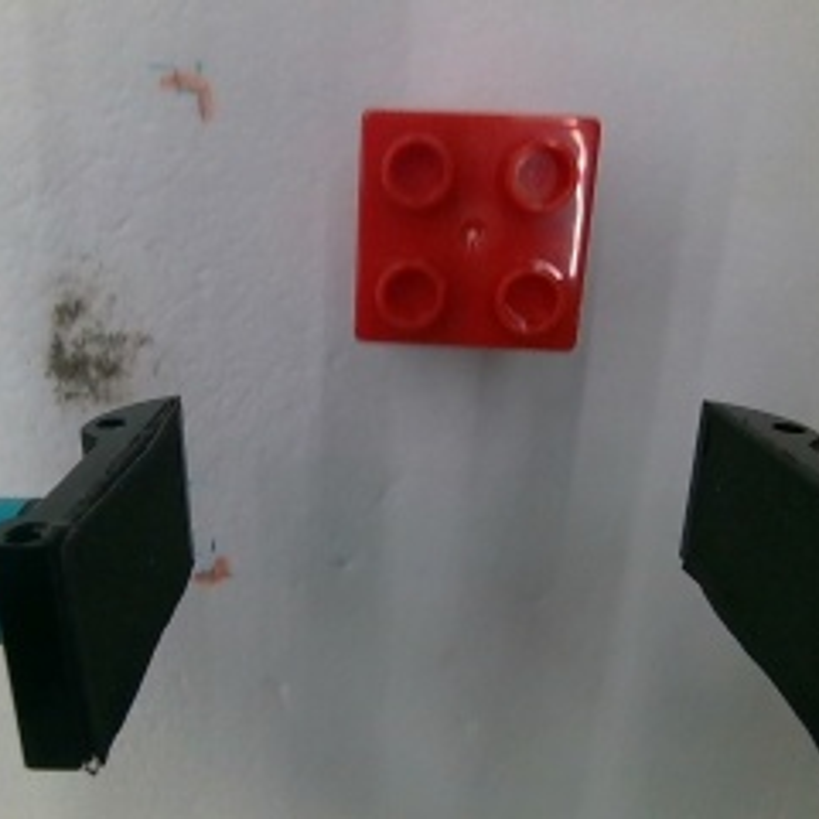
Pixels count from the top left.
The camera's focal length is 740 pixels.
Looking at the red toy brick, how wide is it? I need it in inches.

about 1.2 inches

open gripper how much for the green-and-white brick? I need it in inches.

not found

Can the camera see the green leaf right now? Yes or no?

no

